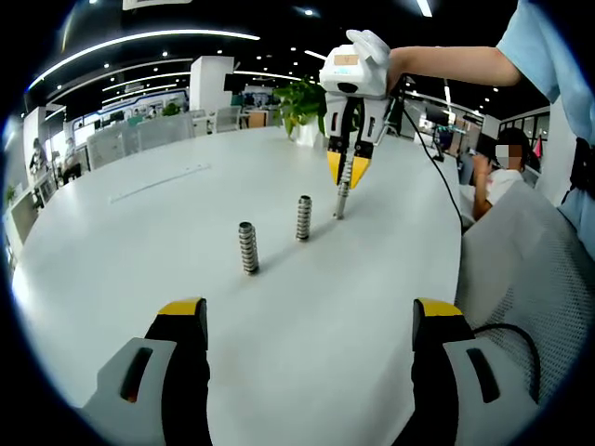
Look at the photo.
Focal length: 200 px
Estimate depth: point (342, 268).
about 21.2 cm
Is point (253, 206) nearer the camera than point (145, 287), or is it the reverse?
point (145, 287)
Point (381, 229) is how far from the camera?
about 28.4 cm
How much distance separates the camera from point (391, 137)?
about 150.1 cm
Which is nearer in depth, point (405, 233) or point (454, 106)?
point (405, 233)
